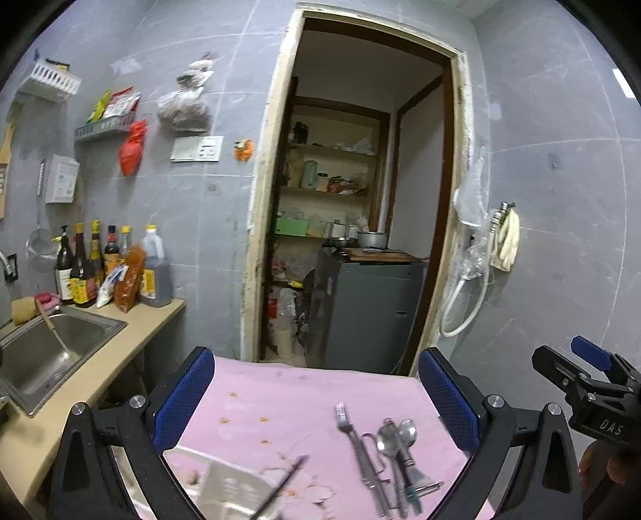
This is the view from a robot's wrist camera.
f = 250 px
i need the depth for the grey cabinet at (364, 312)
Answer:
48 inches
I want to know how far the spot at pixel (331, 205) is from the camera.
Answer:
80 inches
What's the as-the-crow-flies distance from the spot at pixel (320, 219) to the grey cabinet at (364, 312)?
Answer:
43 inches
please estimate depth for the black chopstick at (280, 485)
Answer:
9 inches
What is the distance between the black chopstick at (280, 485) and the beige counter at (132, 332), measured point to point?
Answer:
20 inches
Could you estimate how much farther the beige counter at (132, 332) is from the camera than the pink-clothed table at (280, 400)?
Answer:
4 inches
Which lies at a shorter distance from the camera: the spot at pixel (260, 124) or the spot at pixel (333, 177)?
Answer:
The spot at pixel (260, 124)
